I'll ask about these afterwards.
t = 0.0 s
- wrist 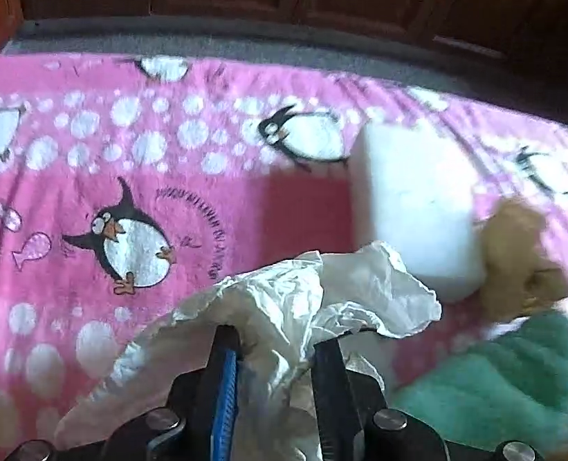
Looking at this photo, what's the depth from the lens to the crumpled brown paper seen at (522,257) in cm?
approximately 18.2 centimetres
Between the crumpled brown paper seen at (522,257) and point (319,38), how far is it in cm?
approximately 116.2 centimetres
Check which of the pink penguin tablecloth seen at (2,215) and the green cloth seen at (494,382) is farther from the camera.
the pink penguin tablecloth
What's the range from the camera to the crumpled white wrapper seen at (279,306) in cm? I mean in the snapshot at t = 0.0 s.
approximately 11.0 centimetres
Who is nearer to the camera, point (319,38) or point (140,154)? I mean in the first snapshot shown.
point (140,154)
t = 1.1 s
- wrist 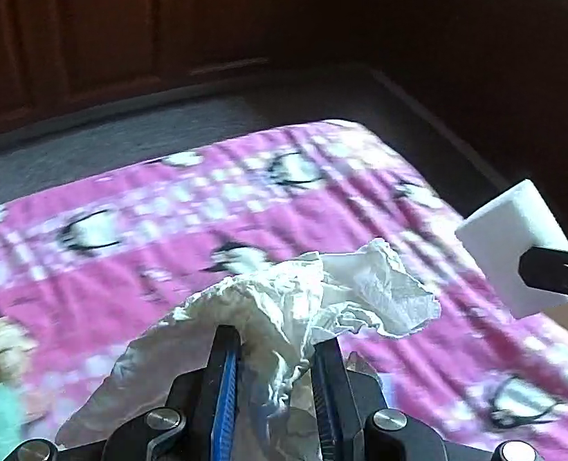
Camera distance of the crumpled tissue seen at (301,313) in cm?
approximately 11.1 centimetres
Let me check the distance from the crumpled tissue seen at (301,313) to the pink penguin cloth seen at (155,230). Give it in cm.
approximately 24.9 centimetres
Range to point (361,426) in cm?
approximately 7.9 centimetres
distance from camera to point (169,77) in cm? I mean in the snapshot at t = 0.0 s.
approximately 25.4 centimetres
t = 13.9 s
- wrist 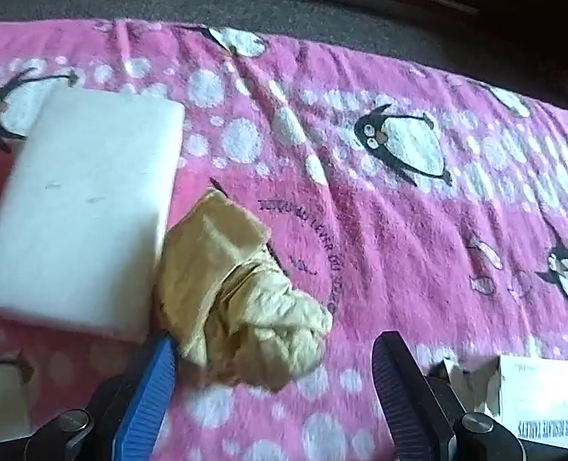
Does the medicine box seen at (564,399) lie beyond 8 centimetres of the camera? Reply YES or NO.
YES
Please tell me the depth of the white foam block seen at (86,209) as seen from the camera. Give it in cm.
approximately 12.9 centimetres
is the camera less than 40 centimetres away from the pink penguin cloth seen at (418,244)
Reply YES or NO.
YES
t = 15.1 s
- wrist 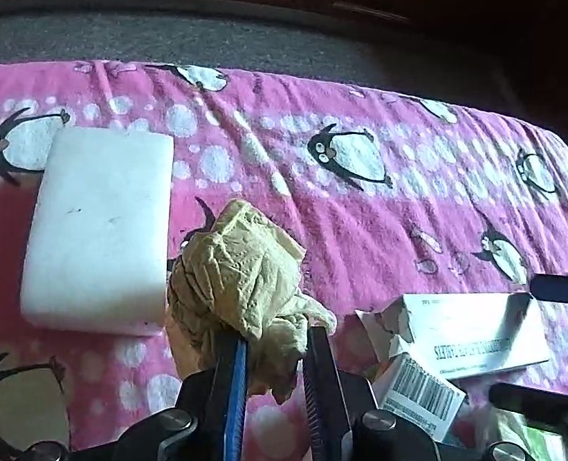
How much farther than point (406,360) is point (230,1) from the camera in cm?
approximately 93.5 centimetres
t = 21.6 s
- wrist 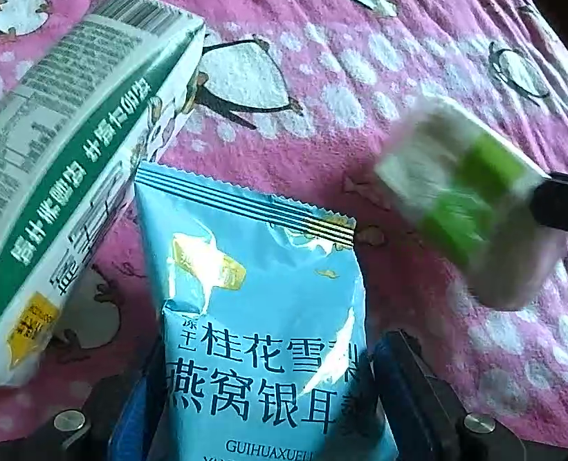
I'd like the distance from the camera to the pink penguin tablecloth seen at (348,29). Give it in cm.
approximately 20.4 centimetres
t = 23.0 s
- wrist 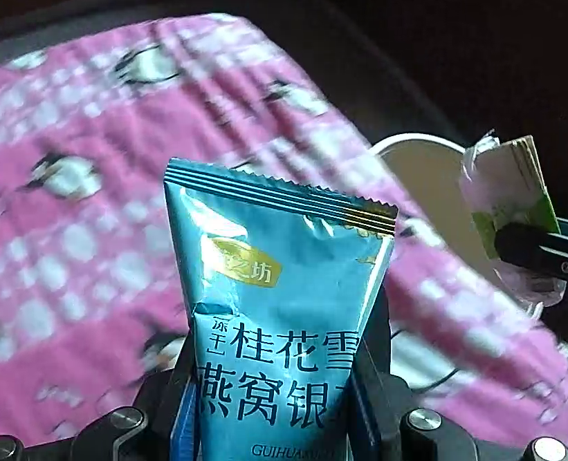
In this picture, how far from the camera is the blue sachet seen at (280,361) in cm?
approximately 9.6 centimetres
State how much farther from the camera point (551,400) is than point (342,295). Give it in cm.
approximately 10.0 centimetres
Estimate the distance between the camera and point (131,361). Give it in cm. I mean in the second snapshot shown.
approximately 11.8 centimetres
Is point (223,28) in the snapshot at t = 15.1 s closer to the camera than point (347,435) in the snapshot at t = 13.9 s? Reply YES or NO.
NO
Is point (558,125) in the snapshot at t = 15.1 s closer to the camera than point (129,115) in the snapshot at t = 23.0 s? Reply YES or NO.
NO
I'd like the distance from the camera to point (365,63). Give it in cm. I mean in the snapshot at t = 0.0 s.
approximately 122.1 centimetres
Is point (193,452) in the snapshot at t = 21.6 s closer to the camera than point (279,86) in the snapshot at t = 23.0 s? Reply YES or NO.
YES
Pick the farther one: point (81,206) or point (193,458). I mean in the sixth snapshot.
point (81,206)
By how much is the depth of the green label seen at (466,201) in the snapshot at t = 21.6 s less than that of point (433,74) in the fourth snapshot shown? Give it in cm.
119.8 centimetres
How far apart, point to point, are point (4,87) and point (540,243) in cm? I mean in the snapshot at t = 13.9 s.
approximately 29.8 centimetres
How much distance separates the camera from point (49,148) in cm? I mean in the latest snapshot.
approximately 25.0 centimetres
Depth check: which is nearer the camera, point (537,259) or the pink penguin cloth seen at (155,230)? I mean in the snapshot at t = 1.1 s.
point (537,259)
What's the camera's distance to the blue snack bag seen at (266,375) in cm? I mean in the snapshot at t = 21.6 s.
approximately 9.9 centimetres
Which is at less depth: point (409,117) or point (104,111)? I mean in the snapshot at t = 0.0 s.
point (104,111)
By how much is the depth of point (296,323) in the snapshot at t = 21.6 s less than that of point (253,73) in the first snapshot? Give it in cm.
15.9 centimetres
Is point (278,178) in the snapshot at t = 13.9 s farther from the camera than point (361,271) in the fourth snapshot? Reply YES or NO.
NO
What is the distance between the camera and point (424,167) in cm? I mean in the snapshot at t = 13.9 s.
approximately 20.9 centimetres
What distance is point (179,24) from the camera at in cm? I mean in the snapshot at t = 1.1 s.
approximately 114.2 centimetres
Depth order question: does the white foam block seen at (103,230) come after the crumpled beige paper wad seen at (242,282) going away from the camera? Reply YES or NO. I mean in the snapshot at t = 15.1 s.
YES
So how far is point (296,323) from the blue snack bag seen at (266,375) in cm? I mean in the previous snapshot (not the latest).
approximately 1.8 centimetres
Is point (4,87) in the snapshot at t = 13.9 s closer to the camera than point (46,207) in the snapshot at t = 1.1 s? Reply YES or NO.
YES
